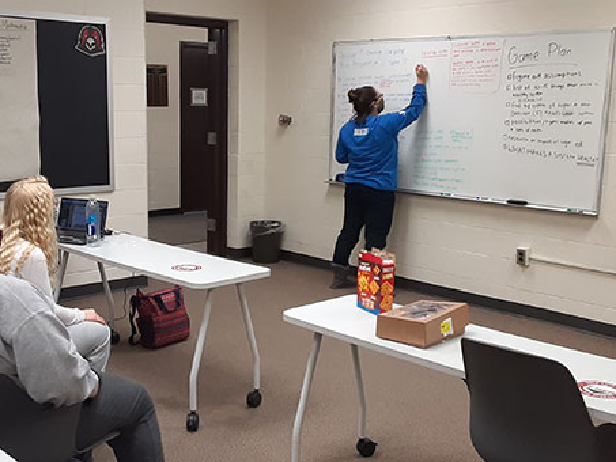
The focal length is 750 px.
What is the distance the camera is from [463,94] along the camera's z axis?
5068mm

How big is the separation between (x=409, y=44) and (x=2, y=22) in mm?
2748

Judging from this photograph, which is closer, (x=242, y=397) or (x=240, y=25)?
(x=242, y=397)

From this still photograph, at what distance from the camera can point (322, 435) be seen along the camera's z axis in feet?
10.4

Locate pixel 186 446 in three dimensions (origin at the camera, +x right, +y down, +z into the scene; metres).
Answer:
(-0.49, 0.87, 3.01)

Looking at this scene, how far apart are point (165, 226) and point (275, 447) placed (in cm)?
522

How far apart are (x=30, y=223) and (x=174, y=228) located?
4947 millimetres

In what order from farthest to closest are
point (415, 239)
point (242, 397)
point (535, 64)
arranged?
point (415, 239)
point (535, 64)
point (242, 397)

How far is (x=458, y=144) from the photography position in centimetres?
513

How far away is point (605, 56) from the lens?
4.39 meters

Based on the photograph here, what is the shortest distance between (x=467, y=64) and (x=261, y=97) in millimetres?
2093

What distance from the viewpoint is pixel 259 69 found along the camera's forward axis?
647 centimetres

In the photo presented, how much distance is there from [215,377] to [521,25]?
2887 mm

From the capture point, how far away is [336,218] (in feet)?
20.2

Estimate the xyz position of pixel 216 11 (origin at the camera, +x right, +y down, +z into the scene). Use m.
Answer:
(-0.74, -1.79, 6.07)

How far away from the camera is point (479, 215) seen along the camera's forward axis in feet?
16.9

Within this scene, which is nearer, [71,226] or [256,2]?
[71,226]

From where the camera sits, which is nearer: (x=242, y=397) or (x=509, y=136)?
(x=242, y=397)

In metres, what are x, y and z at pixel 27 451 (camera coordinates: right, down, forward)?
(-0.73, 0.57, 1.90)

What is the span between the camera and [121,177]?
17.3 ft

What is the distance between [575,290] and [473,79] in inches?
58.7

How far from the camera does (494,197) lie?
4998 millimetres

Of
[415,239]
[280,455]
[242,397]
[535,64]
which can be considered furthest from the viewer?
[415,239]
